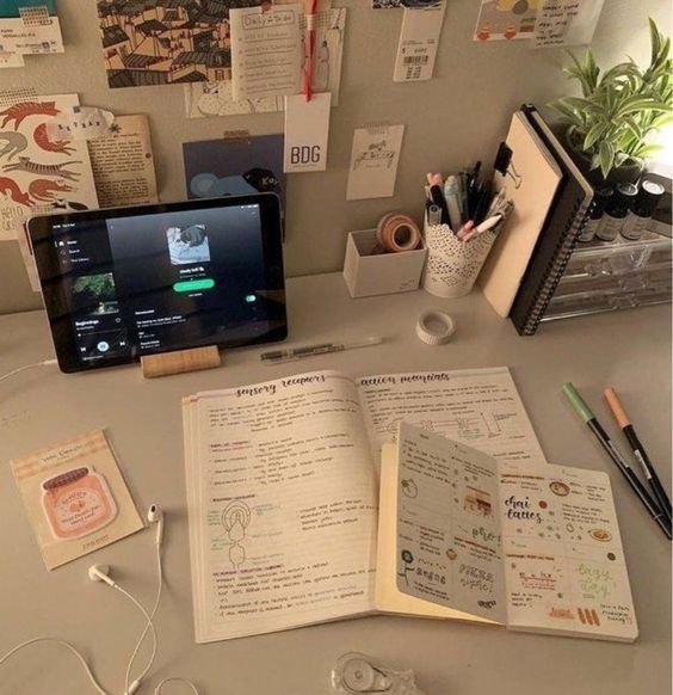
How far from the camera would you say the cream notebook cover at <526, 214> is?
108.9 cm
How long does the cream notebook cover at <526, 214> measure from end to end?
19.2 cm
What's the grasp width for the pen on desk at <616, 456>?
1.0 cm
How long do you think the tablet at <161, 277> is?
23.3 cm
